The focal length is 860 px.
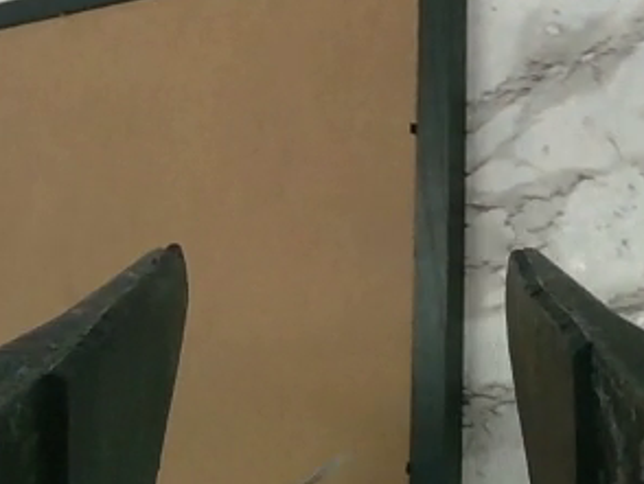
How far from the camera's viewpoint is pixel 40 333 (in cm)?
11.0

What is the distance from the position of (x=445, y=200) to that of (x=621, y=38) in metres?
0.089

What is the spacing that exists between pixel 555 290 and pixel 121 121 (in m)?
0.346

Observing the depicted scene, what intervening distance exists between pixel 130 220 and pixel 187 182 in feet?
0.129

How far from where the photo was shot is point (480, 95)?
335 mm

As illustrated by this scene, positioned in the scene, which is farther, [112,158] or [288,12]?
[112,158]

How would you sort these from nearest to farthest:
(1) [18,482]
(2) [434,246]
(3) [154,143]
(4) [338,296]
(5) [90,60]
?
(1) [18,482] → (2) [434,246] → (4) [338,296] → (3) [154,143] → (5) [90,60]

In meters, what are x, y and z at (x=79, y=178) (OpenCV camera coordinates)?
(-0.123, -0.033, 0.446)

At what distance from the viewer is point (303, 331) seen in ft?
1.185

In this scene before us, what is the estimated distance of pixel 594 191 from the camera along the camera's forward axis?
0.306 meters

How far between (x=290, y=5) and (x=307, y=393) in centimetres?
16.8

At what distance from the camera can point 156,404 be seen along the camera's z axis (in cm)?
13.0

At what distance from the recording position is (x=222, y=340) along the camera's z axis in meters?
0.385

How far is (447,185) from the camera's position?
326 mm

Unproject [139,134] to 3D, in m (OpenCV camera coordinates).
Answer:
(-0.089, -0.053, 0.426)

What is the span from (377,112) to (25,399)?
0.275 m

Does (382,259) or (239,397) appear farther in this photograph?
(239,397)

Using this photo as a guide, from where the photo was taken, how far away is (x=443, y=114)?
0.329m

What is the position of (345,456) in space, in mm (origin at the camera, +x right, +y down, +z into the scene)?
(9, 83, 346)

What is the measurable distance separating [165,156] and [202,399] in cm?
11.5

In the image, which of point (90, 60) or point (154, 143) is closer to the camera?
point (154, 143)

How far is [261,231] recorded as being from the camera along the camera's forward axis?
37.8 cm

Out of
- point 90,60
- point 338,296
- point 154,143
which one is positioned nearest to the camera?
point 338,296
